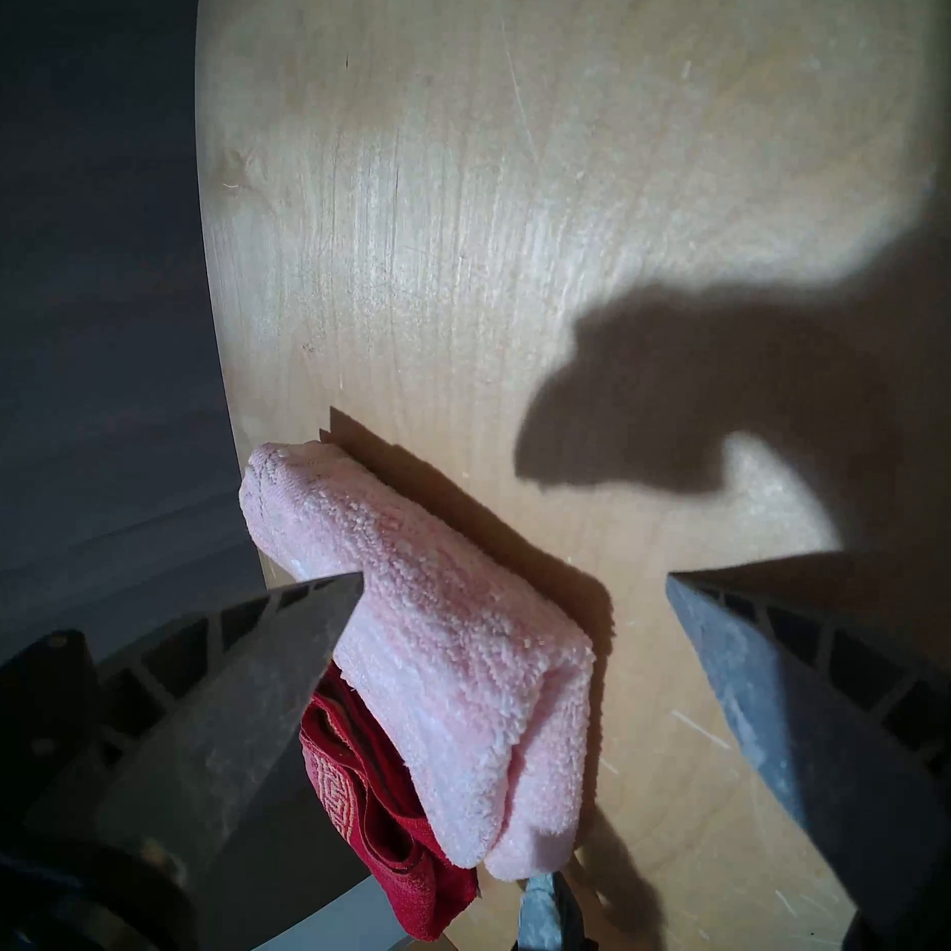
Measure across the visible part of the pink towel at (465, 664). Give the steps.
True size ≈ 19.1 cm
Edge pixels: (332, 445), (573, 840)
Size in pixels = √((573 − 332)² + (840 − 445)²) = 463 px
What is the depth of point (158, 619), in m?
1.055
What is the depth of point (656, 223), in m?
0.091
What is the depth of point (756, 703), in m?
0.075
